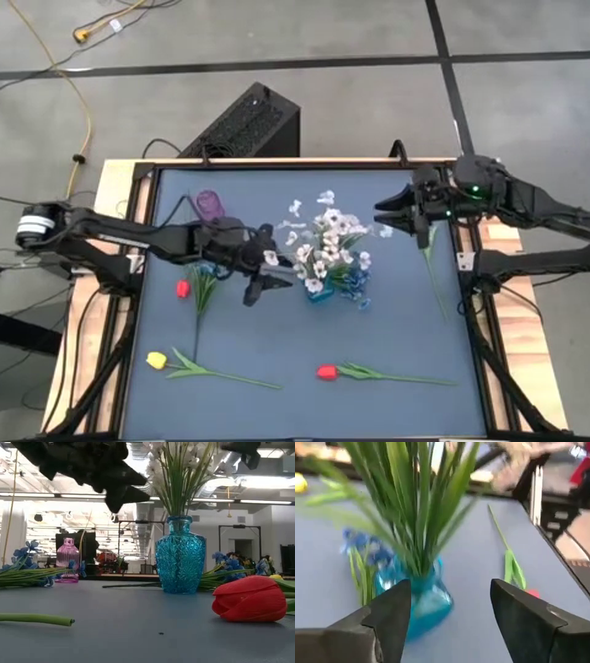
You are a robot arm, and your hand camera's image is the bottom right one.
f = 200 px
the vase at pixel (418, 594) camera depth:
7.4 in
the spot at (580, 530) camera depth:
97.2 in
the spot at (421, 569) camera depth:
6.6 in
